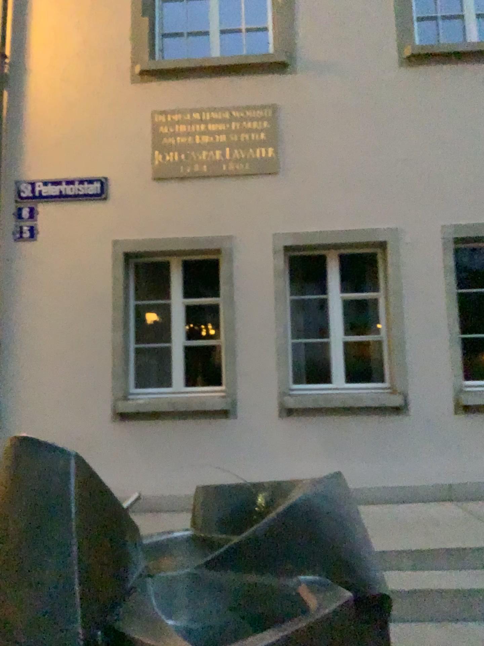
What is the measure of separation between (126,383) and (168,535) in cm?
295

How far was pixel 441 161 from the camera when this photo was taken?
482 centimetres

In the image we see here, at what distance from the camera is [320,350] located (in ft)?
15.9

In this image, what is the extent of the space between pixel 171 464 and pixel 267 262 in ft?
6.33

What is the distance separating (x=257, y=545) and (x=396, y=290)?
11.5 feet

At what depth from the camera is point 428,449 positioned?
4.48m

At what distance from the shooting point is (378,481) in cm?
446

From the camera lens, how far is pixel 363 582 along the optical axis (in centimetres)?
150

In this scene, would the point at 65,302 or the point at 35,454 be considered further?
the point at 65,302

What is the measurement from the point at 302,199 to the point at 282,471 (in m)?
2.38

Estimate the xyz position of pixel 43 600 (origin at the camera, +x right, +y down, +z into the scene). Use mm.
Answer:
(-449, 644, 1222)

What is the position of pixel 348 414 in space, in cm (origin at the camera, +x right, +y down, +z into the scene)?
(91, 83, 457)

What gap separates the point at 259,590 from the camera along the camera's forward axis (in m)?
1.51

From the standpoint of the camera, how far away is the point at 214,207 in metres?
4.86

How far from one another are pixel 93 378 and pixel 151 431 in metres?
0.69

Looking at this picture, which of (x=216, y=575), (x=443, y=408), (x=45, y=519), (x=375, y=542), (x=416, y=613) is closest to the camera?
(x=45, y=519)

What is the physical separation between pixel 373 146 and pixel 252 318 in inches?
75.5

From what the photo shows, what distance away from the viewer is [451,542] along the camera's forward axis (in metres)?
3.29

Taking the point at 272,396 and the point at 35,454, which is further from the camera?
the point at 272,396

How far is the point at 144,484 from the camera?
4555 millimetres

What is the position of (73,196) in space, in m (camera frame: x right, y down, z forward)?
(-1.55, -1.10, 4.98)

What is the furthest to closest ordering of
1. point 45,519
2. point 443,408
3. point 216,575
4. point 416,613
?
point 443,408 → point 416,613 → point 216,575 → point 45,519

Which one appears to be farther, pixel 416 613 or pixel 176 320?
pixel 176 320
